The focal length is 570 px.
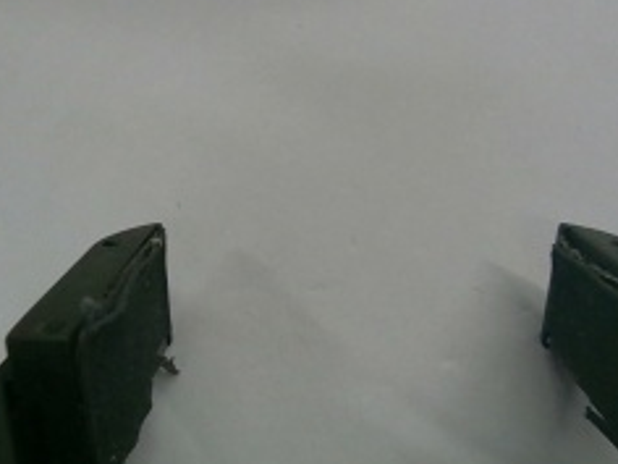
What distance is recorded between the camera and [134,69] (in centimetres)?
13.9

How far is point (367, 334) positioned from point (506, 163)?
51mm

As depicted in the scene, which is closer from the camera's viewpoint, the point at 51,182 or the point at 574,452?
the point at 574,452

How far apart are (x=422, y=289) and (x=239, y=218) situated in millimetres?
40

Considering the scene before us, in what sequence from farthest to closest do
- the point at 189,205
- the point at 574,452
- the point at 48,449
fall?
the point at 189,205, the point at 574,452, the point at 48,449

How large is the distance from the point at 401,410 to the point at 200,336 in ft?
0.128

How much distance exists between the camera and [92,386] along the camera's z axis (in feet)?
0.208

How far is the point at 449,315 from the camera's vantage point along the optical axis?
10.8cm

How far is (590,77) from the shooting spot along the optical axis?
13.8cm

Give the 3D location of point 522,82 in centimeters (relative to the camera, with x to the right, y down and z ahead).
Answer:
(5.2, -3.6, 13.7)

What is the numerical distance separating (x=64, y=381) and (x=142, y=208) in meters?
0.064

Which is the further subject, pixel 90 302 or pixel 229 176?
pixel 229 176

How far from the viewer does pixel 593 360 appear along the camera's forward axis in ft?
0.258

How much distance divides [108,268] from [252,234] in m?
0.044

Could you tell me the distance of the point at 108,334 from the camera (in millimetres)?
68

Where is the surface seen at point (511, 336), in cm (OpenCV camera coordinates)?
(3.8, 2.0, 10.6)

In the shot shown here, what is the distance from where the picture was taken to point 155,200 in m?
0.121

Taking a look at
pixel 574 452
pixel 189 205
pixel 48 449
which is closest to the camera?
pixel 48 449

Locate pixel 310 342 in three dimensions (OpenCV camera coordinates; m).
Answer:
(0.000, 0.020, 0.106)

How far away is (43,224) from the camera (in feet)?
0.389

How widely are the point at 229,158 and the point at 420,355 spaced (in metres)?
0.059

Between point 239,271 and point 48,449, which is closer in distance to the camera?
point 48,449

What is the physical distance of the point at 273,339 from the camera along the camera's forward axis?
0.349 ft
